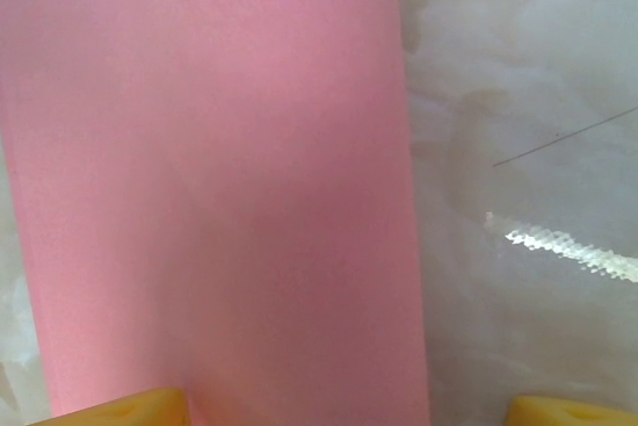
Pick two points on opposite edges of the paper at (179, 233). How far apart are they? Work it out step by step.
Physical size ~ 7.8 cm
Edges: (21, 245), (414, 217)
Size in the image = sqrt((414 - 21)**2 + (245 - 217)**2) = 394 px
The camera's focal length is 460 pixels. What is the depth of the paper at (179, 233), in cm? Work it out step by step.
Depth = focal length * physical size / size in the image = 460 * 7.8 / 394 = 9.1 cm
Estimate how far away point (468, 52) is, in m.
0.075
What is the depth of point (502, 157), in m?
0.077
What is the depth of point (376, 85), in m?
0.078
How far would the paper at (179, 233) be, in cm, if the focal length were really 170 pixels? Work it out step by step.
Depth = focal length * physical size / size in the image = 170 * 7.8 / 394 = 3.4 cm
